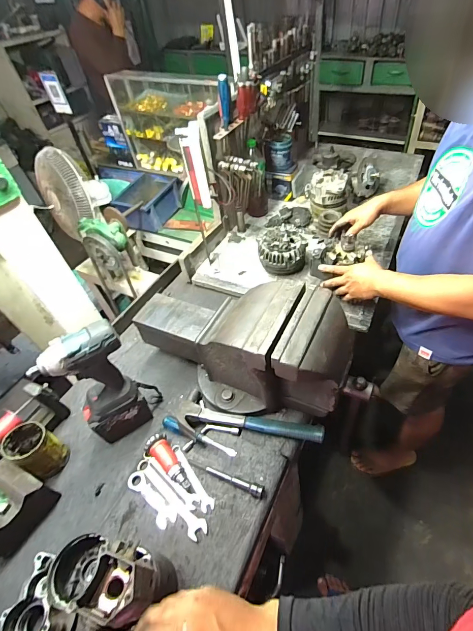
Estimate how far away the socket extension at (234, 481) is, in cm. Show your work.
Edge pixels: (204, 468), (264, 495)
True span across the view ≈ 13.2 cm
Apparent span = √((264 - 204)² + (495 - 468)²) = 66 px
Focal length ≈ 330 px
Distance = focal length · true span / apparent span = 330 · 13.2 / 66 = 66.0 cm
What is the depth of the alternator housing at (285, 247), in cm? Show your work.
Edge pixels: (283, 224), (283, 275)
True span across the view ≈ 16.2 cm
Apparent span = 275 - 224 = 51 px
Distance = focal length · true span / apparent span = 330 · 16.2 / 51 = 104.8 cm
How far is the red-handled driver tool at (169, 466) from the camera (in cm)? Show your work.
Edge pixels: (154, 434), (191, 493)
True span across the view ≈ 14.5 cm
Apparent span = √((191 - 154)² + (493 - 434)²) = 70 px
Distance = focal length · true span / apparent span = 330 · 14.5 / 70 = 68.4 cm
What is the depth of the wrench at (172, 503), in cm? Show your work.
Edge pixels: (148, 459), (205, 535)
True span across the view ≈ 19.1 cm
Apparent span = √((205 - 148)² + (535 - 459)²) = 95 px
Distance = focal length · true span / apparent span = 330 · 19.1 / 95 = 66.3 cm
